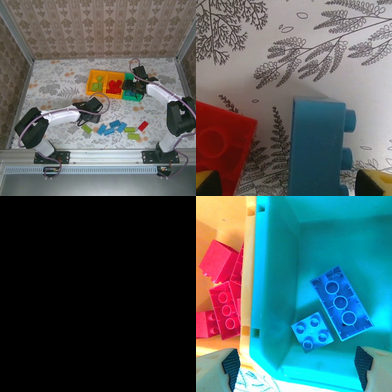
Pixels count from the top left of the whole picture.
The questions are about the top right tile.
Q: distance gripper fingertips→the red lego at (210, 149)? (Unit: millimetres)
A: Around 36 mm, I'd say.
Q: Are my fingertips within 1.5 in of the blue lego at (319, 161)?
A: Yes
